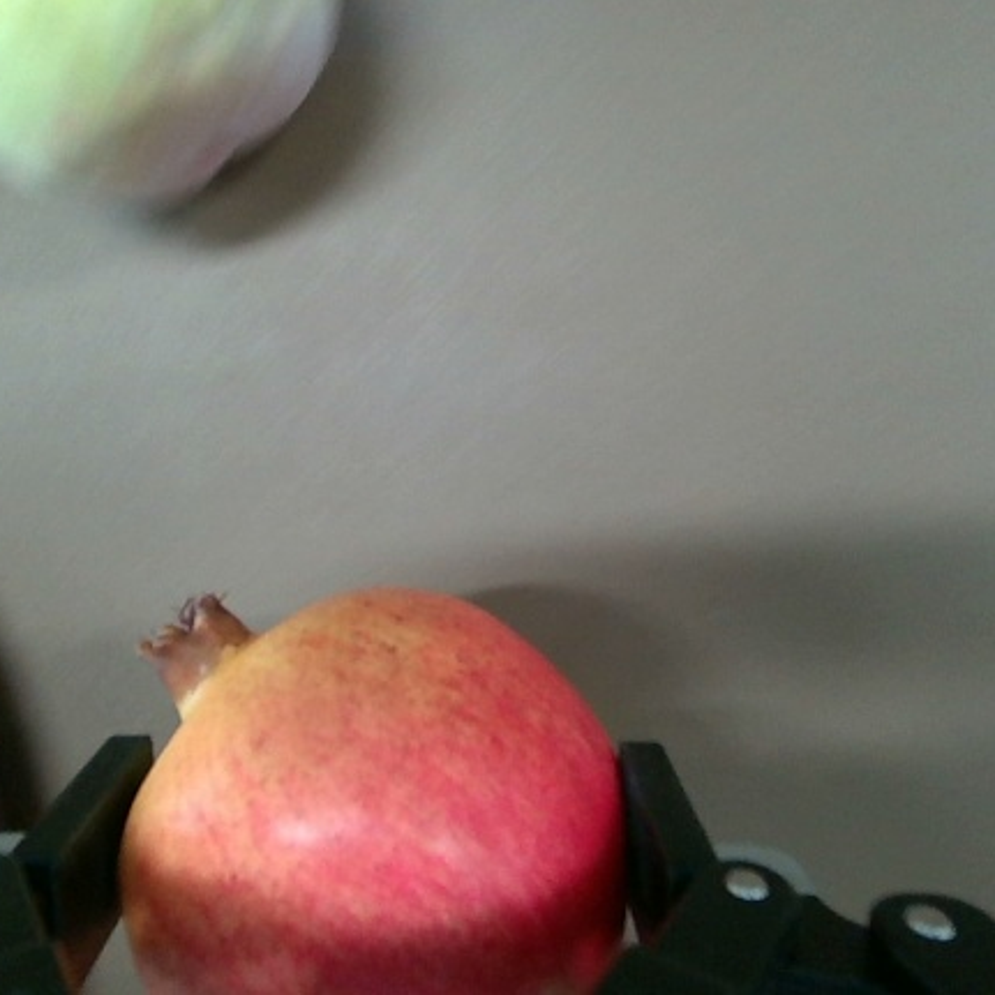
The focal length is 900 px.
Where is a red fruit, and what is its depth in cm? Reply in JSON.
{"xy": [377, 811], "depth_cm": 11.0}
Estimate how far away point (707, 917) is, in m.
0.102
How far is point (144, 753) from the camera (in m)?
0.146
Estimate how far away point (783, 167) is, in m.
0.190
